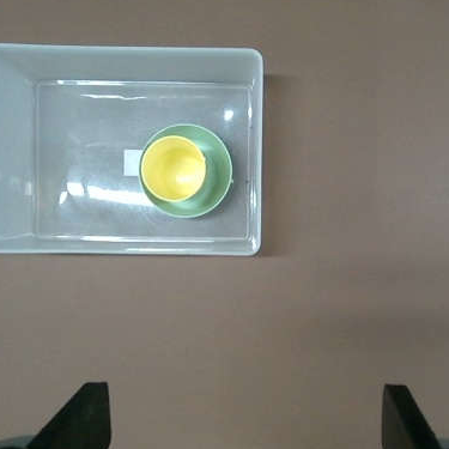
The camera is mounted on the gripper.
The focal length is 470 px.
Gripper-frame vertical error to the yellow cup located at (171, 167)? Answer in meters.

up 0.112 meters

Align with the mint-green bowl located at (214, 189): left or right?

left

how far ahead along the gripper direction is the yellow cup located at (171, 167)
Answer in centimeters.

41.0 centimeters

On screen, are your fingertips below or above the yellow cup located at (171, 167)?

below

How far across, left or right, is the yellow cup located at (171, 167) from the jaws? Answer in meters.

left 0.116 meters

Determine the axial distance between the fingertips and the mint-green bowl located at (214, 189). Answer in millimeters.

431 millimeters

